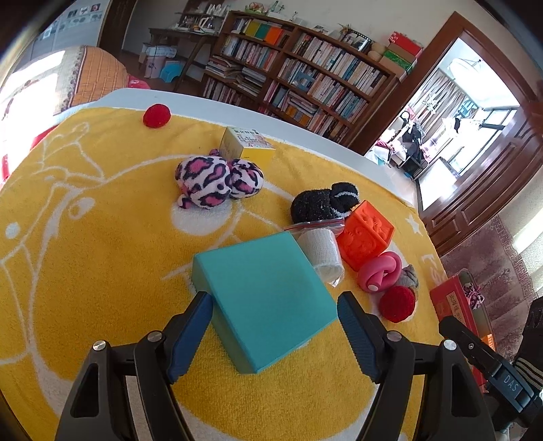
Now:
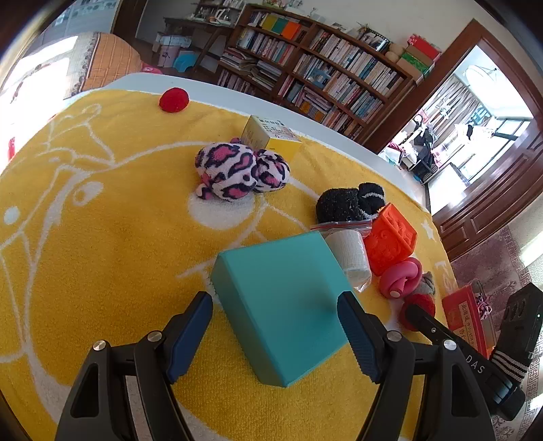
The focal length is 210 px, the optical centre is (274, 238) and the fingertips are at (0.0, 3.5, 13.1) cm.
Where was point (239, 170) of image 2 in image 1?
[213, 180]
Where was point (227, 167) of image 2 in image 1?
[202, 178]
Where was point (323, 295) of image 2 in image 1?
[295, 291]
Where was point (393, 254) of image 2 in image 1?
[369, 249]
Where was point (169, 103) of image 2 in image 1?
[152, 119]
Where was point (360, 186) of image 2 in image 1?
[332, 186]
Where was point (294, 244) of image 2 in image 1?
[265, 244]
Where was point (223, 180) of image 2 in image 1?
[199, 191]
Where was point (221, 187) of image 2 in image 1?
[198, 197]
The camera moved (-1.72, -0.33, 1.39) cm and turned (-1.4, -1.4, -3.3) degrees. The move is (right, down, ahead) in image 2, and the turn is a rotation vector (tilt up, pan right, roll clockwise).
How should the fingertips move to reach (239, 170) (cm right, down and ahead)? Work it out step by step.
In image 1: (213, 180)
Lens distortion: too large to triangulate
Depth by eye ~ 15.0 cm
Right of the camera ~ -2.7 cm
Down from the camera ~ -5.1 cm
Offset = (right, down, depth) - fingertips = (-2.7, -5.1, 15.0) - (0.0, 3.5, 13.1) = (-2.7, -8.6, 1.9) cm
Would the fingertips close on that exact spot? no
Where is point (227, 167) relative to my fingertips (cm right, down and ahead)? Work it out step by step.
In image 1: (202, 178)
Lens distortion: too large to triangulate
Depth by eye ~ 14.6 cm
Right of the camera ~ -3.5 cm
Down from the camera ~ -5.3 cm
Offset = (right, down, depth) - fingertips = (-3.5, -5.3, 14.6) - (0.0, 3.5, 13.1) = (-3.5, -8.8, 1.5) cm
Would the fingertips close on that exact spot? no
